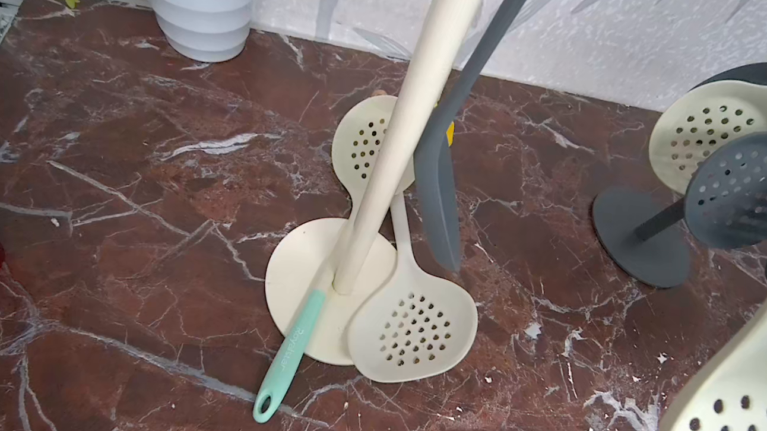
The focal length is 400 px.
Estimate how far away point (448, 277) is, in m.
0.413
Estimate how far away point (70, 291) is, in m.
0.317
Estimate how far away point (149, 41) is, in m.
0.454
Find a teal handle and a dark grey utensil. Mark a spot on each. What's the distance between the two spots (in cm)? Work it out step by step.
Teal handle: at (284, 367), depth ≈ 31.5 cm
Dark grey utensil: at (430, 157), depth ≈ 22.4 cm
Difference across the image ≈ 16.6 cm
Depth difference = 31.5 − 22.4 = 9.1 cm
Distance = √(difference across the image² + depth difference²) = √(16.6² + 9.1²) = 18.9 cm
